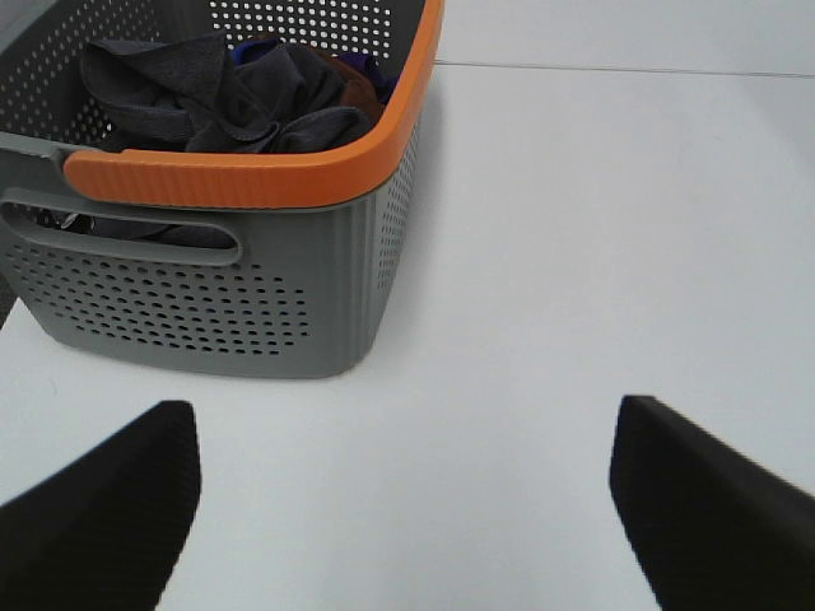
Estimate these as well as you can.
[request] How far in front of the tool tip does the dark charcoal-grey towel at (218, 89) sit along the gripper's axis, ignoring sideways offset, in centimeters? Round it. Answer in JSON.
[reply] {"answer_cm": 35}
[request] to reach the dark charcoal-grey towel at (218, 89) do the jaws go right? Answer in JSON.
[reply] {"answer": false}
